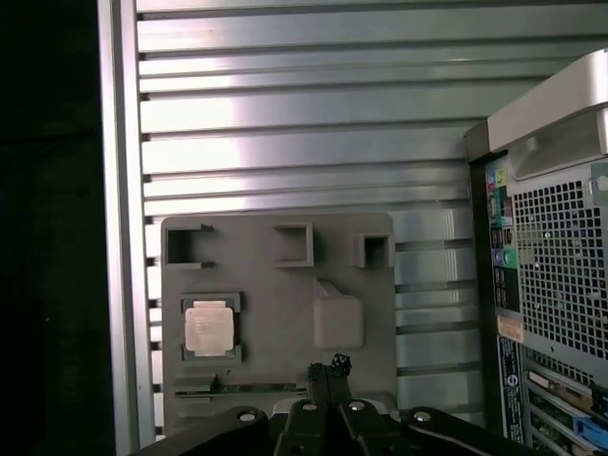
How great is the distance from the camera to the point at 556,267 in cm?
26.2

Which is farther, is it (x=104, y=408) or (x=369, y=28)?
(x=104, y=408)

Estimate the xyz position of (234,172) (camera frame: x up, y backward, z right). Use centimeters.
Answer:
(5.8, -36.3, -6.6)

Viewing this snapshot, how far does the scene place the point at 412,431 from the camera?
0.102 metres

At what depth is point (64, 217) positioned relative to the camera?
118.8 cm

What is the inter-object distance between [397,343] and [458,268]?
0.093 meters

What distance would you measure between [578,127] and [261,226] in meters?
0.250

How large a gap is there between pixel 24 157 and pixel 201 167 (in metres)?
1.132

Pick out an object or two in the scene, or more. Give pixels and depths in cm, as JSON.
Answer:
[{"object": "cpu", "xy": [210, 331], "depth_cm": 33.5}, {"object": "slatted tabletop", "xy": [286, 142], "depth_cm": 36.4}, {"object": "grey holder", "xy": [276, 286], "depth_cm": 35.3}]

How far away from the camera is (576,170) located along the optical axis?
0.237m

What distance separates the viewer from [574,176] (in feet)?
0.782

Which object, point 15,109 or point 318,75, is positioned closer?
point 318,75

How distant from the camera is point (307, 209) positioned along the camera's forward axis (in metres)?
0.363

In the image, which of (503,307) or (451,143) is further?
(451,143)

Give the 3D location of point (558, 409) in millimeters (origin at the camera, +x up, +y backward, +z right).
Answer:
(-139, -293, 201)

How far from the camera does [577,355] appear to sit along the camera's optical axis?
9.72 inches

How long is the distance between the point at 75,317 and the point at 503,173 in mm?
1275

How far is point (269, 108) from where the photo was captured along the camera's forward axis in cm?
36.4
